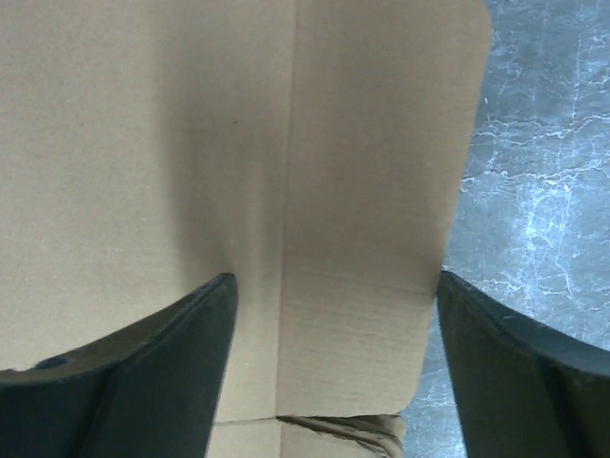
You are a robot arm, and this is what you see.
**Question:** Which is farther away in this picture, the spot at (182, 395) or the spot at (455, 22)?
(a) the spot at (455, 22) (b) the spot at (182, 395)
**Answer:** (a)

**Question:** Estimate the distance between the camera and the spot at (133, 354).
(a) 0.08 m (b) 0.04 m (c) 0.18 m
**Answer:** (a)

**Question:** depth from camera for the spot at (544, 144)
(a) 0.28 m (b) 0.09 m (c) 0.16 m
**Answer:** (c)

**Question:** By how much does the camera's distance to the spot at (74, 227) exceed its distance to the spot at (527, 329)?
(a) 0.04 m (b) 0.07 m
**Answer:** (b)

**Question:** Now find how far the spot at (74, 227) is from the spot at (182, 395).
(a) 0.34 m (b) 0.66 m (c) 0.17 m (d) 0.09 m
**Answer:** (d)

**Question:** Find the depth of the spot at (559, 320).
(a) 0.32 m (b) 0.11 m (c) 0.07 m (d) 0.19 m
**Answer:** (d)

